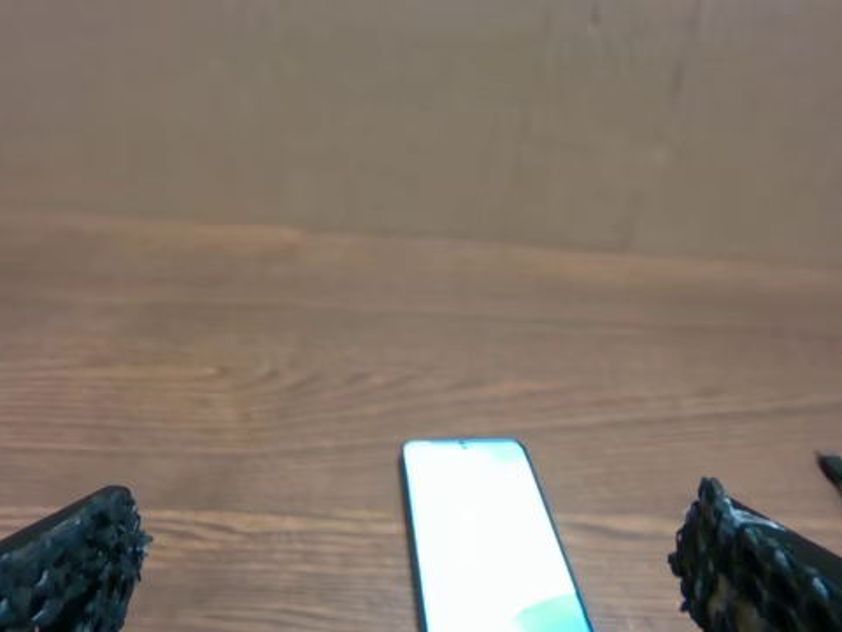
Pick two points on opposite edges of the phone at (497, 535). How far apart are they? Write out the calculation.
Physical size ~ 7.6 cm
Endpoints: (412, 546), (554, 529)
Size in the image = sqrt((554 - 412)**2 + (546 - 529)**2) = 143 px
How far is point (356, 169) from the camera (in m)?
0.592
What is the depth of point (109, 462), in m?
0.313
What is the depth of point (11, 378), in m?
0.362
